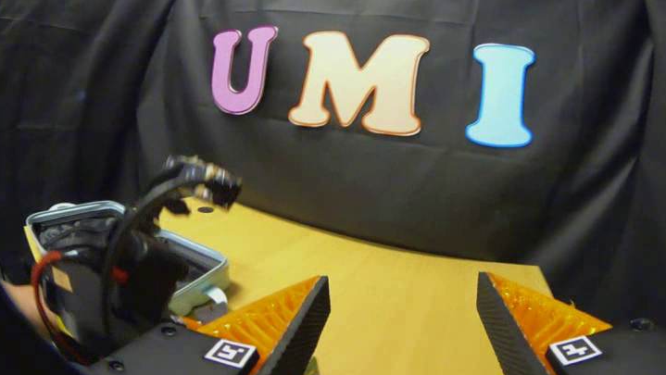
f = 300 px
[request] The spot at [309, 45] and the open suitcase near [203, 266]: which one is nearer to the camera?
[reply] open suitcase near [203, 266]
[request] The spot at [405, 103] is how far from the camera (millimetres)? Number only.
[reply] 719
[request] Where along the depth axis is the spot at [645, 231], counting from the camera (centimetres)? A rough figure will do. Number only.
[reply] 45
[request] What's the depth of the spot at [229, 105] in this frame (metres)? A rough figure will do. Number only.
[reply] 0.90
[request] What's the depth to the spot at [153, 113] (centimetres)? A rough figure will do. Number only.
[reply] 106
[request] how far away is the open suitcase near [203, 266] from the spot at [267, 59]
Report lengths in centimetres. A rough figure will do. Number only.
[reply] 68
